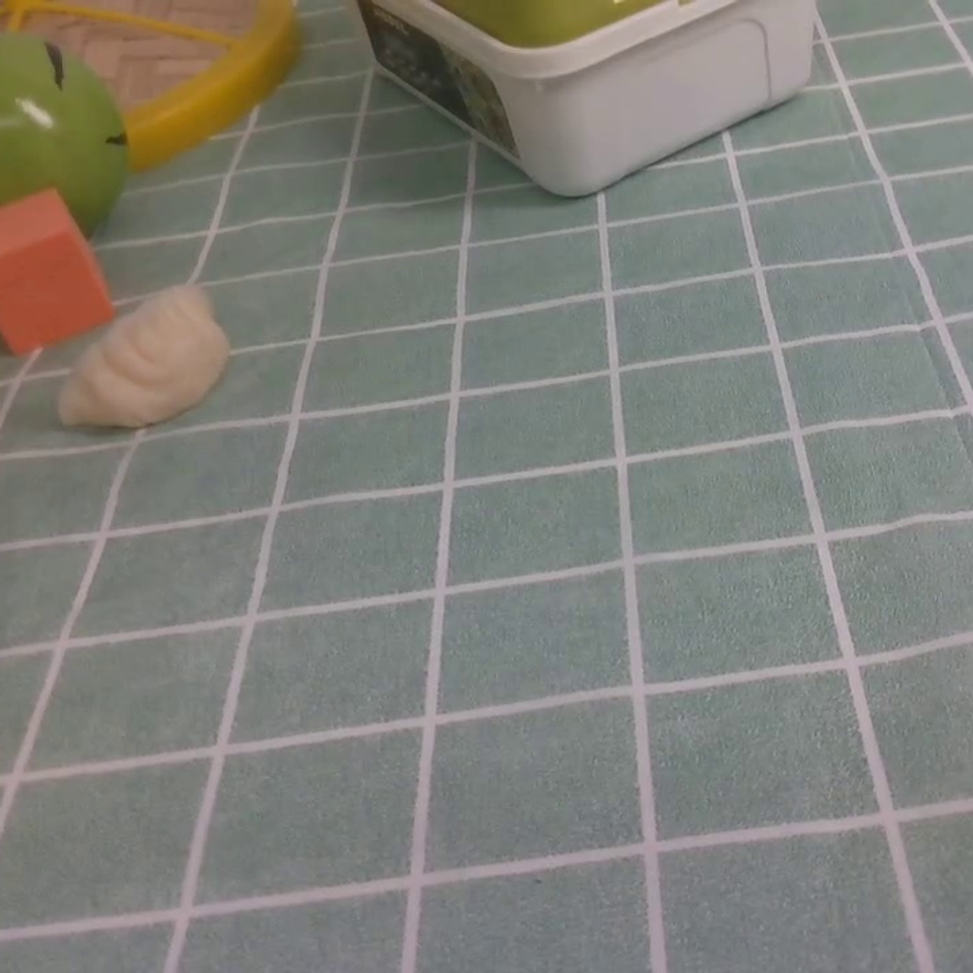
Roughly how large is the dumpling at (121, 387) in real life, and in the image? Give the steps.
Physical size ~ 5.5 cm
Edges: (70, 425), (213, 320)
Size in pixels = sqrt((213 - 70)**2 + (425 - 320)**2) = 177 px
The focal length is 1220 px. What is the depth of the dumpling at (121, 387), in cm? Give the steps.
Depth = focal length * physical size / size in pixels = 1220 * 5.5 / 177 = 37.9 cm
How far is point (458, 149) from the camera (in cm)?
48.2
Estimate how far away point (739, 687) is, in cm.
27.5
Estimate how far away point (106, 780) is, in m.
0.28
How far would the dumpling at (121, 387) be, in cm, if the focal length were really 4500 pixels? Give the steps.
Depth = focal length * physical size / size in pixels = 4500 * 5.5 / 177 = 139.8 cm
